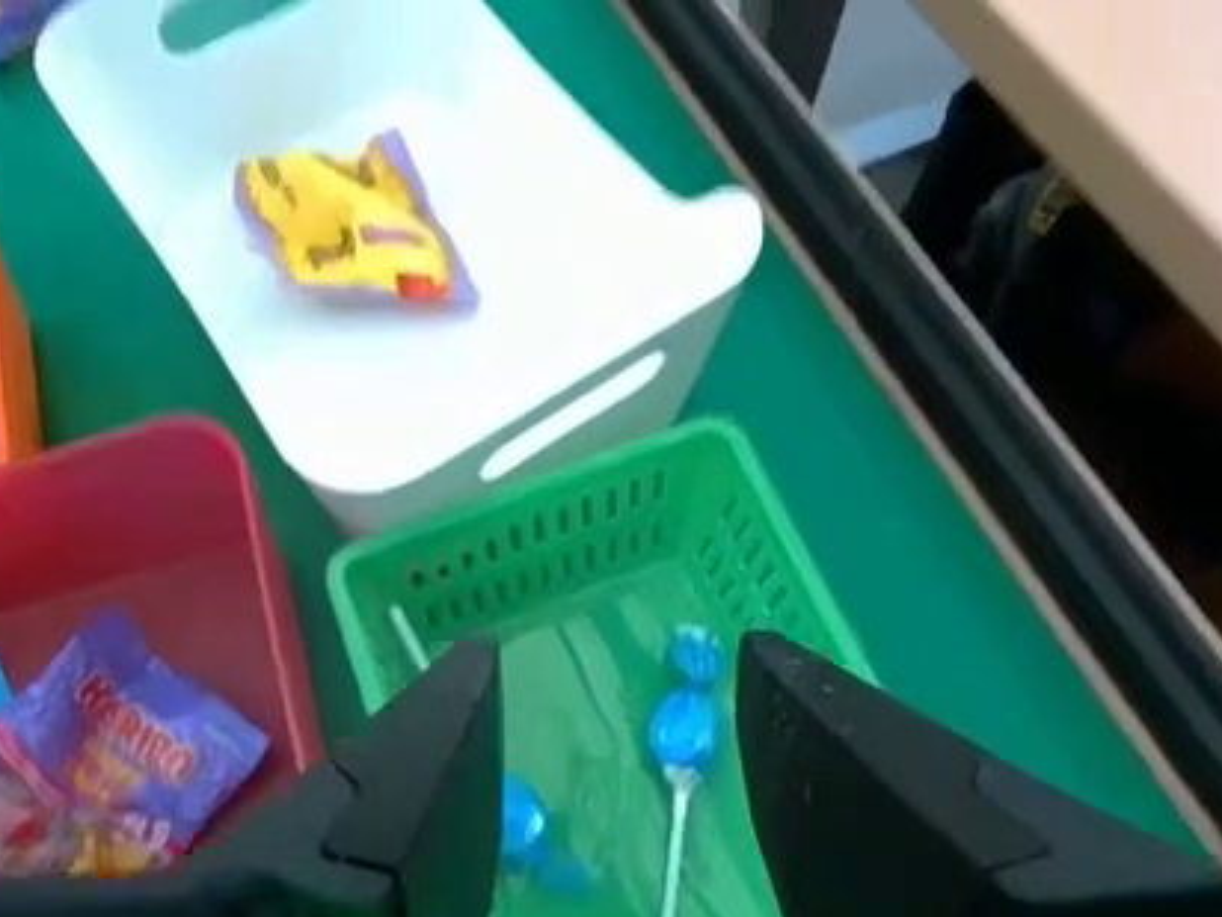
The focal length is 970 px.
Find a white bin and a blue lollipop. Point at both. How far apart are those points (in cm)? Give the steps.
White bin: pixel (422, 402), depth ≈ 31.9 cm
Blue lollipop: pixel (686, 713), depth ≈ 26.2 cm
Difference in the image plane ≈ 12.0 cm
Depth difference = 31.9 - 26.2 = 5.7 cm
Straight-line distance = √(difference in the image plane² + depth difference²) = √(12.0² + 5.7²) = 13.3 cm
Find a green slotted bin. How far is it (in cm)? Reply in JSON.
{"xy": [639, 544], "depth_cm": 28.2}
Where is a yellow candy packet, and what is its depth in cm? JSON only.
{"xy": [336, 212], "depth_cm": 31.5}
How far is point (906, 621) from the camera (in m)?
0.287
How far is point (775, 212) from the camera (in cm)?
34.9
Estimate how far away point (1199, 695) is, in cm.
26.1
